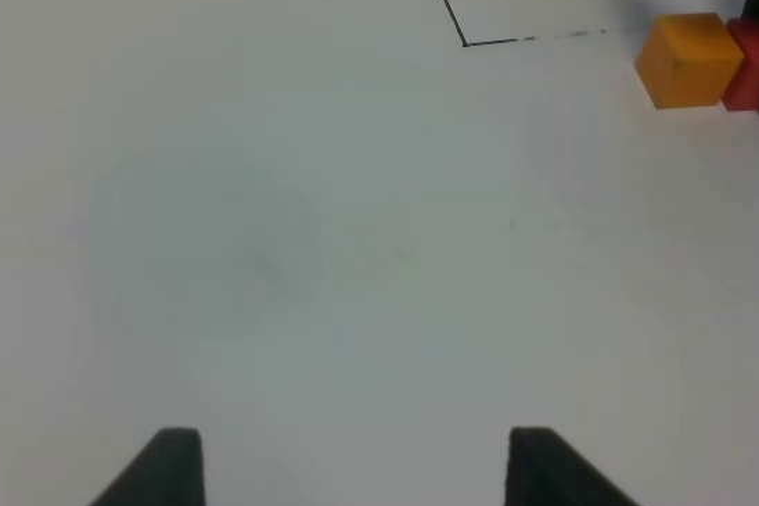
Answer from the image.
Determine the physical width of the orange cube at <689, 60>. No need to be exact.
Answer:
6 centimeters
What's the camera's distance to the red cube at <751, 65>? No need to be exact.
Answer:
50 centimeters
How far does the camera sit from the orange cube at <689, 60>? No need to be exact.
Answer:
49 centimeters
